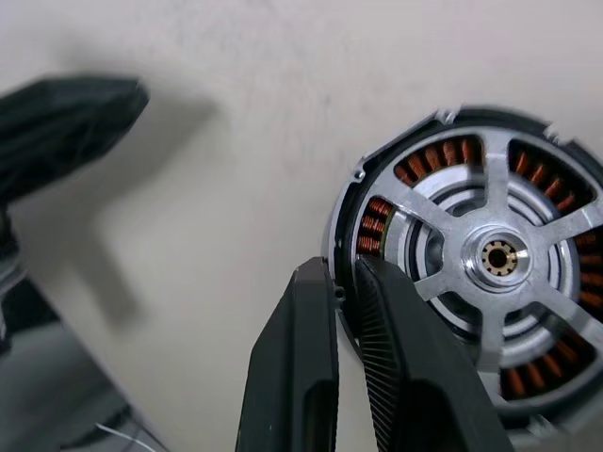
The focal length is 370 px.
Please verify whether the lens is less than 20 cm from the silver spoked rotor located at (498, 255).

Yes

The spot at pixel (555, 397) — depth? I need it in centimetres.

9.2

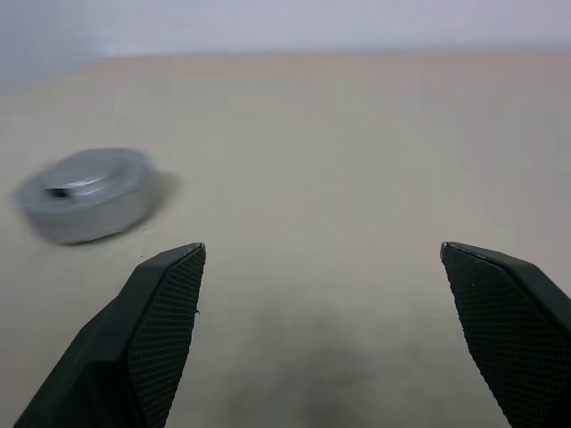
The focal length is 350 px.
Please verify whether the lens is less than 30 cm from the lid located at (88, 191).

Yes

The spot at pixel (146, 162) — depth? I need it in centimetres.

24.1

